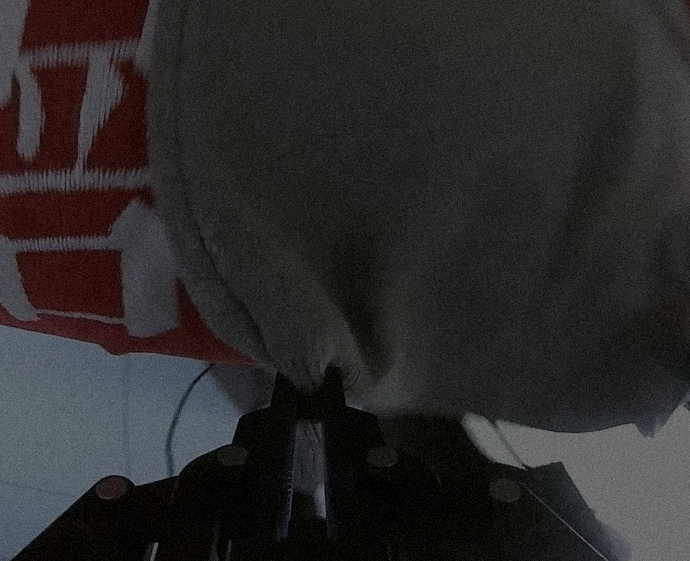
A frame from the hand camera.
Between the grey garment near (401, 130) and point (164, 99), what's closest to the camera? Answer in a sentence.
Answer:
It looks like point (164, 99) is nearer.
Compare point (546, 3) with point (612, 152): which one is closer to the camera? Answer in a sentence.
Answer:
It looks like point (546, 3) is nearer.
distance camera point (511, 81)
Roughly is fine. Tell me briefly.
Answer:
0.14 metres or so.
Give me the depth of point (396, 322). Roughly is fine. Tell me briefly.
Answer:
0.16 metres.
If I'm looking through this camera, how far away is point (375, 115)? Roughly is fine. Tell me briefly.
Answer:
Maybe 0.13 metres.
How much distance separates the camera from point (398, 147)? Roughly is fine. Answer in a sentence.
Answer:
The camera is 0.13 metres from point (398, 147).
